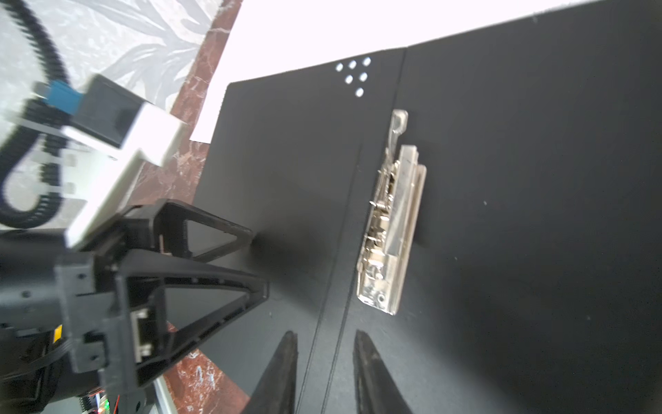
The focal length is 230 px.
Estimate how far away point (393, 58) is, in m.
0.203
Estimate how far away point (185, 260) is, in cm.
13.4
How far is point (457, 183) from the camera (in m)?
0.154
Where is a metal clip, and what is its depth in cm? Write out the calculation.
Location: (390, 222)
Edge pixels: (371, 207), (417, 216)
Size in pixels = √((417 - 371)² + (216 - 207)²) = 47 px
True size ≈ 3.4 cm
Distance from the camera = focal length × true size / size in pixels = 230 × 3.4 / 47 = 16.6 cm
